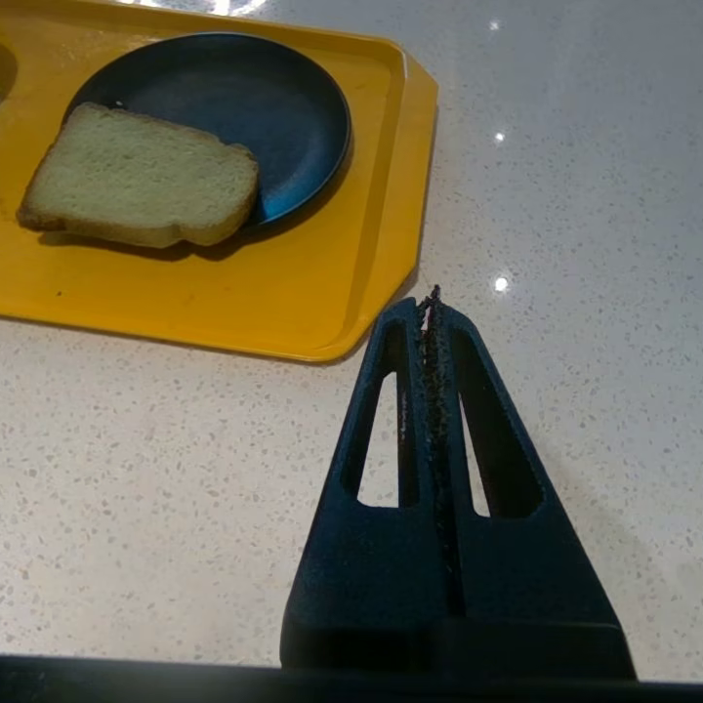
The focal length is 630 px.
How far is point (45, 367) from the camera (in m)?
0.37
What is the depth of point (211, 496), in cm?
33.7
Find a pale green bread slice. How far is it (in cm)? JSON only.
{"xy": [144, 184], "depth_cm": 39.7}
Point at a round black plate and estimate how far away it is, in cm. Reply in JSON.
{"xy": [229, 84], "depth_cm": 48.1}
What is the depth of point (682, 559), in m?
0.33
